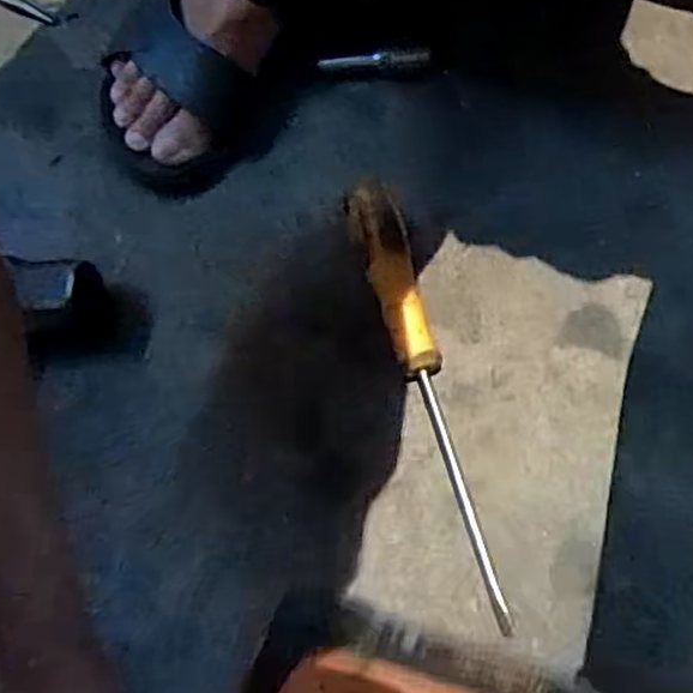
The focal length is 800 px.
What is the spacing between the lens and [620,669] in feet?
1.304

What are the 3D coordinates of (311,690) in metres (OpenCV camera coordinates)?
(-0.008, 0.085, 0.213)

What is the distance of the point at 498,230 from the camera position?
48.9 centimetres

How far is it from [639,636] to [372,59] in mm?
370

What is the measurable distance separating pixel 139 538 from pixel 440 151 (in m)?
0.290

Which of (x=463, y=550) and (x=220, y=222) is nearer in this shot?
(x=463, y=550)

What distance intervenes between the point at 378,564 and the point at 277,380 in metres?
0.123

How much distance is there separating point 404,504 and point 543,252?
0.566 ft

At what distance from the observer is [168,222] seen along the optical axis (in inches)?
20.03

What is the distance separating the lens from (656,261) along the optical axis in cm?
47.4

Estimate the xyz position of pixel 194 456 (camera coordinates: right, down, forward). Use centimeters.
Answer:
(-8.0, 5.7, 44.7)

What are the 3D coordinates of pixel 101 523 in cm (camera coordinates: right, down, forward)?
(-11.7, 8.4, 40.9)

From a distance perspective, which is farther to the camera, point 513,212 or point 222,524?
point 513,212

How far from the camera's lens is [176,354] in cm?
47.3

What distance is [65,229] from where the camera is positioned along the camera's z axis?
0.502 meters

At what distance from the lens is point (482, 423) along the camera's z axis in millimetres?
442

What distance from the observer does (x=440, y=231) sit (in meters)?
0.488

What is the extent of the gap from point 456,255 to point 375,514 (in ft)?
0.521

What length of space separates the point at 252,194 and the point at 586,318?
21.8 centimetres

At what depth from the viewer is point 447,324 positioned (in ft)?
1.524

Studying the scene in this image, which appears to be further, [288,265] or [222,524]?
[288,265]
